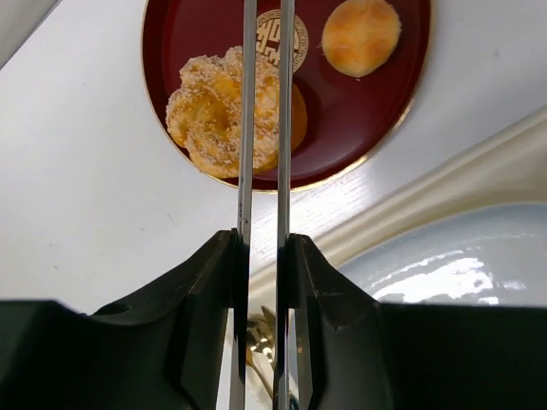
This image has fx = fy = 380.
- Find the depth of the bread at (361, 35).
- 0.314 m
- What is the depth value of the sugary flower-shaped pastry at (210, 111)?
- 0.345 m
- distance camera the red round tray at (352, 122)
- 0.360 m
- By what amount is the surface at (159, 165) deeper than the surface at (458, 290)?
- 0.109 m
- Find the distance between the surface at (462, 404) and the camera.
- 0.029 m
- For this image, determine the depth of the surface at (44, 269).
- 0.544 m
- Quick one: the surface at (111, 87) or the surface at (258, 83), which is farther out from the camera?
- The surface at (111, 87)
